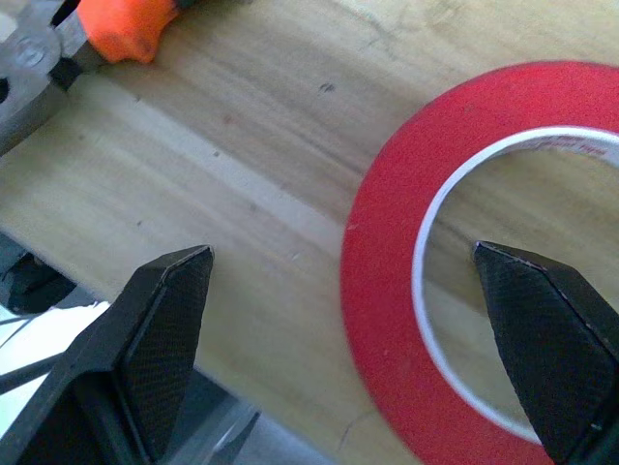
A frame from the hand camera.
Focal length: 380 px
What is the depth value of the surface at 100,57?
Estimated at 106 mm.

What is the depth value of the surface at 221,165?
Estimated at 108 mm.

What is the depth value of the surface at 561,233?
Estimated at 103 mm.

